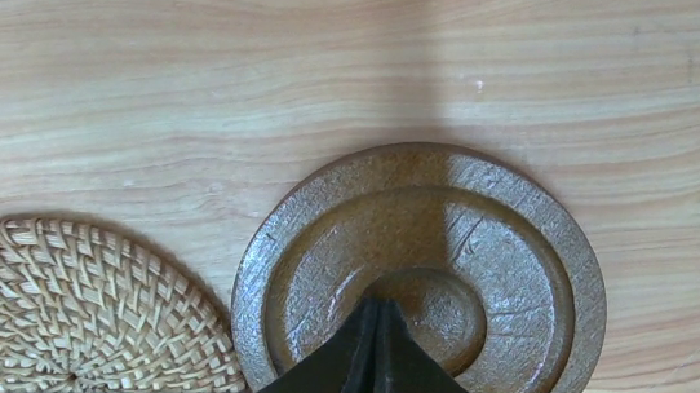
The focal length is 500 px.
The brown coaster at [430, 226] sits on which side of the fingers, left or right?
[A] left
[B] right

[B]

Determine whether the tan woven coaster at [94, 317] is within 20 centimeters of the end-effector fingertips.
[A] Yes
[B] No

[A]

Please tell me the depth of the brown coaster at [430, 226] as seen from the camera.
[A] 22.5 centimeters
[B] 8.6 centimeters
[C] 13.9 centimeters

[C]

